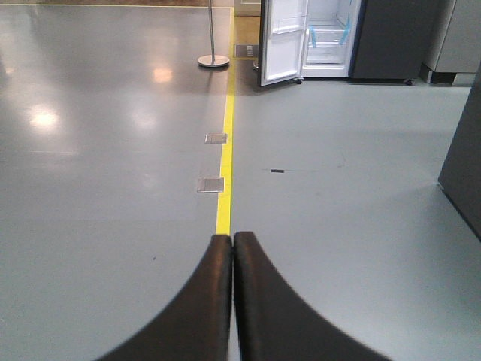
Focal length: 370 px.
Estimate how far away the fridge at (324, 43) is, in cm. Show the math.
Actual span ≈ 117.5 cm
Edge pixels: (259, 43), (428, 43)
Span in the image = 428 − 259 = 169 px
Depth = focal length × actual span ÷ span in the image = 370 × 117.5 ÷ 169 = 257.2 cm
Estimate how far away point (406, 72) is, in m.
2.682
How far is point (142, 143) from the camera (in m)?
1.995
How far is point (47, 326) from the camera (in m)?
1.076
